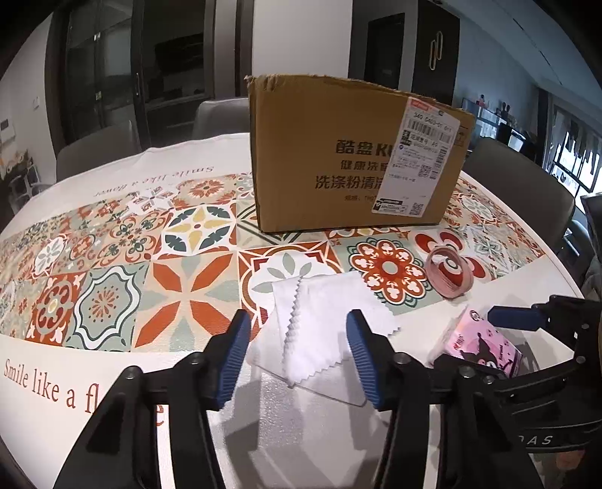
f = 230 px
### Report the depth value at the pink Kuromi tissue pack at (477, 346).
Its depth is about 11.1 cm.

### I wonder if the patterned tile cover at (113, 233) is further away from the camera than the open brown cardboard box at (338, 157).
Yes

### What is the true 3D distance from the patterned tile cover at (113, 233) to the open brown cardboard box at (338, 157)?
It's about 28.2 cm.

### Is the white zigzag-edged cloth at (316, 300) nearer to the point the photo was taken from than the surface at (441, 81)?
Yes

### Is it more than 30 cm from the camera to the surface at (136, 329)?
No

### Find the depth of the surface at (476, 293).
Roughly 18.0 cm from the viewpoint.

